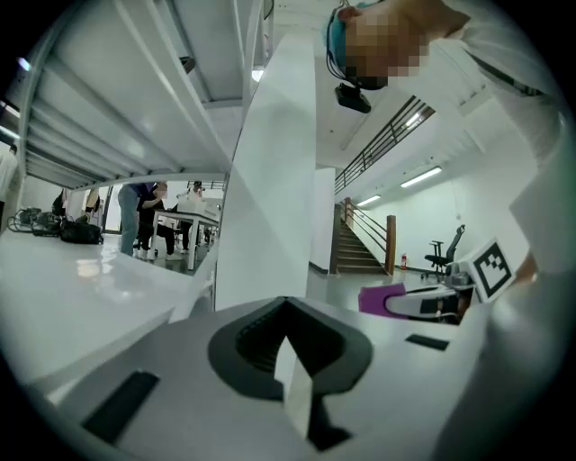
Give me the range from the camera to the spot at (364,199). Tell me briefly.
4.31 meters, roughly.
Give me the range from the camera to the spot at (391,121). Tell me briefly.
2.15 meters, roughly.
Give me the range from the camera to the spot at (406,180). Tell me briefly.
2.81 meters, roughly.
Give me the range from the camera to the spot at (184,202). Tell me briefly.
1.58 meters, roughly.
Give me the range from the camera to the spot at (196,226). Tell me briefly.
1.67 meters, roughly.
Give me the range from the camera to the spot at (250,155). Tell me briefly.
0.31 meters, roughly.
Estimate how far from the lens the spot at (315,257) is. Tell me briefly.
About 2.87 meters.
